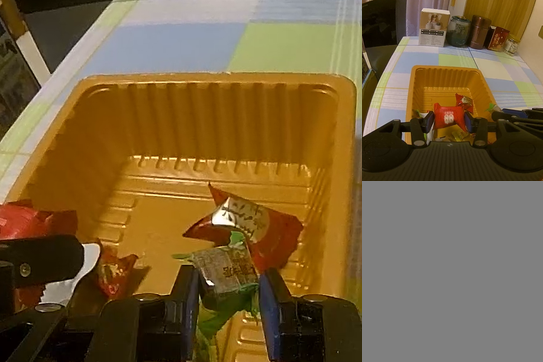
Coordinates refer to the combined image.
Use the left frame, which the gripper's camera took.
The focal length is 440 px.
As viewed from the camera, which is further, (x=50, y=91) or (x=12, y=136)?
(x=50, y=91)

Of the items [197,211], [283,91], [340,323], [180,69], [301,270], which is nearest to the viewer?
[340,323]

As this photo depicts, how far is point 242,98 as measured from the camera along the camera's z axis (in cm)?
31.5

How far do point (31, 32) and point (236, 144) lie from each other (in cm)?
79.7

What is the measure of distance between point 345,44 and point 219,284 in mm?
358

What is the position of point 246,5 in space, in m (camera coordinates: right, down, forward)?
(0.075, -0.209, 0.506)

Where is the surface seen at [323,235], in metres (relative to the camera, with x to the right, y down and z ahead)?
(0.071, 0.028, 0.219)

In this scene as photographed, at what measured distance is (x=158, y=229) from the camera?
0.323m

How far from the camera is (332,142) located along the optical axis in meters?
0.259

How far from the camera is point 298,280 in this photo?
266mm

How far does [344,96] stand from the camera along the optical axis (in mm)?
276

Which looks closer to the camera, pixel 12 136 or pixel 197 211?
pixel 197 211

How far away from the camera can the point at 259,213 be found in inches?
10.74

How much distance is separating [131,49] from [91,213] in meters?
0.235

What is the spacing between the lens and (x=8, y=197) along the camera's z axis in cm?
28.7

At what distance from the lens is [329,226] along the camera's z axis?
0.215 meters

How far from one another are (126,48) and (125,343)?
0.464 m
